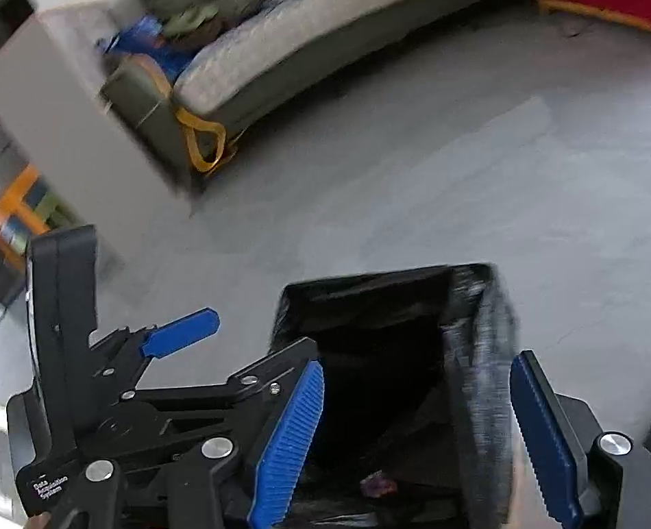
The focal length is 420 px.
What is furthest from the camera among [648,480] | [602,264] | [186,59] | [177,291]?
[186,59]

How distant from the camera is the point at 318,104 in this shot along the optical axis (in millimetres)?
1590

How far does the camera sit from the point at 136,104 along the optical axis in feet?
4.157

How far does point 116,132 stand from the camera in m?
1.247

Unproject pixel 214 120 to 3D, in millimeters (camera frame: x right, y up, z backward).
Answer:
(-410, 498, -1396)

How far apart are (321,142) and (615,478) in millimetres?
1381

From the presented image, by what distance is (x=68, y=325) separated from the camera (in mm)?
143

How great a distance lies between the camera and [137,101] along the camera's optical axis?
4.130 feet

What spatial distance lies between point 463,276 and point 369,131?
0.903 meters

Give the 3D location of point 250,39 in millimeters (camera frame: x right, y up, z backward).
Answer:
(-284, 739, -1246)

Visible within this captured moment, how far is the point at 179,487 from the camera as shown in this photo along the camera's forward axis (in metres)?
0.067

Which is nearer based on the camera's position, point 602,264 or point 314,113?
point 602,264

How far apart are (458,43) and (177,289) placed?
1.363m

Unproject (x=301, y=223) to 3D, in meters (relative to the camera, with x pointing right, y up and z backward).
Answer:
(-0.064, 0.109, -1.114)

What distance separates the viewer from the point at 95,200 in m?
1.346

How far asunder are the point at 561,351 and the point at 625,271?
19.3 centimetres

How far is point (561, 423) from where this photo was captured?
7.6cm

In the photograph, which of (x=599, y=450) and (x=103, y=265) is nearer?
(x=599, y=450)

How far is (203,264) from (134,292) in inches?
13.79

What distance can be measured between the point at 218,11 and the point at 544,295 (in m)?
1.643

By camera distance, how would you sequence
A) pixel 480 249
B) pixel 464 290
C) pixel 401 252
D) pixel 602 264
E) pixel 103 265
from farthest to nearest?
1. pixel 103 265
2. pixel 401 252
3. pixel 480 249
4. pixel 602 264
5. pixel 464 290

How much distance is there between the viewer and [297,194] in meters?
1.219

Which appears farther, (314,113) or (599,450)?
(314,113)
